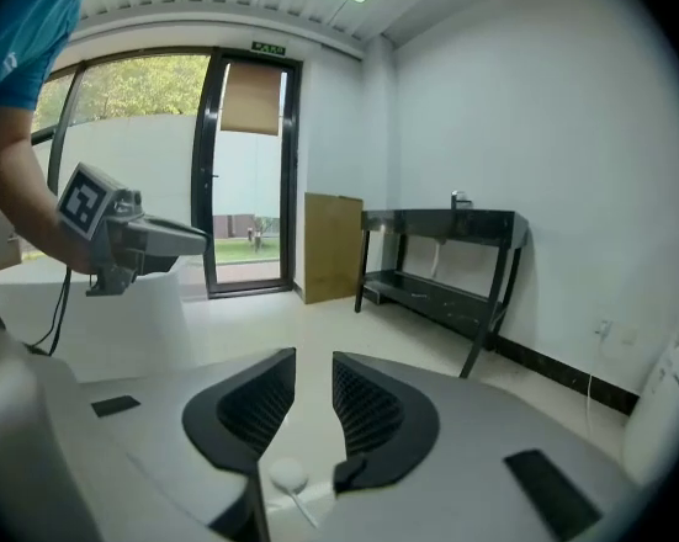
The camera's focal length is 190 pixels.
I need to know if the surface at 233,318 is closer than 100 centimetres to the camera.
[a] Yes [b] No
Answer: [b] No
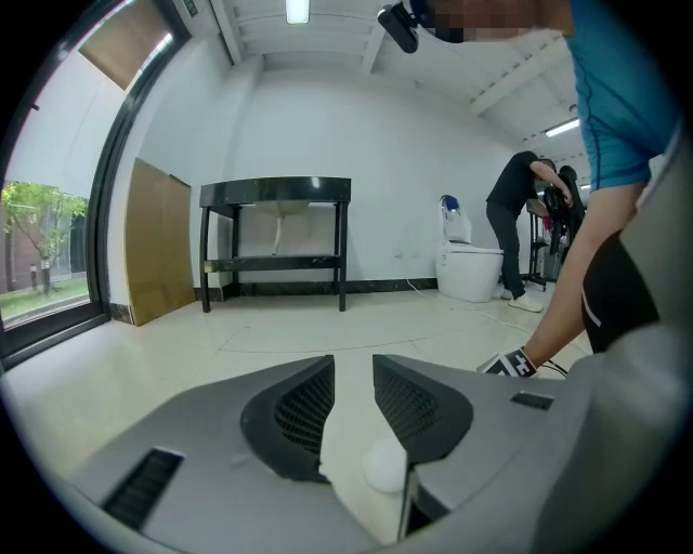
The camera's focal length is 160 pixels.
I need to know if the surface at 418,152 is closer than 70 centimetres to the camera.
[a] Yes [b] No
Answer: [b] No
